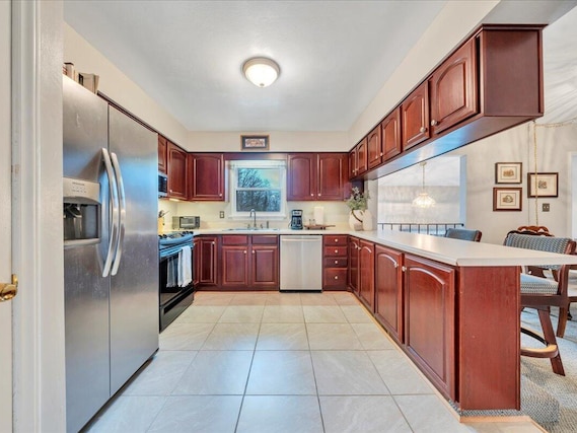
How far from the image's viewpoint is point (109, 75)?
2264 millimetres

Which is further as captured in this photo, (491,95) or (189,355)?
(189,355)

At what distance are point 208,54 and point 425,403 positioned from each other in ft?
9.79

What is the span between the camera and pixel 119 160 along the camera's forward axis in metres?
1.58

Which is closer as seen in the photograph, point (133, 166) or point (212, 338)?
point (133, 166)

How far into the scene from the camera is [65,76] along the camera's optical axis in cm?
120

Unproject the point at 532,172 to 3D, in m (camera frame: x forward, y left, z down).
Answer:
(4.07, -3.86, -0.69)

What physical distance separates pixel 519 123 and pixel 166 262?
2983 millimetres

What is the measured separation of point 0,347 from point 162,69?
8.18 ft

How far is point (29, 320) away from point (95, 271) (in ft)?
2.33

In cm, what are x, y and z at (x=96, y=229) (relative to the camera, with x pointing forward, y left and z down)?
(140, 105, 7)

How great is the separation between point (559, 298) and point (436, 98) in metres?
1.66

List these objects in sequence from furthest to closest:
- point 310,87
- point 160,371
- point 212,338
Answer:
point 310,87 > point 212,338 > point 160,371

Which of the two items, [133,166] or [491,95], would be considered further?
[133,166]

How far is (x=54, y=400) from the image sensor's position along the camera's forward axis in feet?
2.74

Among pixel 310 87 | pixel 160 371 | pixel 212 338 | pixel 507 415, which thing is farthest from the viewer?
pixel 310 87

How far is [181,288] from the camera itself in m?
2.92

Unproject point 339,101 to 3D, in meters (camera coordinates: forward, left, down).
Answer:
(3.09, -0.61, -1.38)

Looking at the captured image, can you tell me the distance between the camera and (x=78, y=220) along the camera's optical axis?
132 cm

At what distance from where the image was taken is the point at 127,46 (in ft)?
6.79

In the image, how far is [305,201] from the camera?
14.1ft

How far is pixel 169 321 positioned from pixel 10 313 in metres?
2.17

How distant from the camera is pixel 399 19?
1796 millimetres
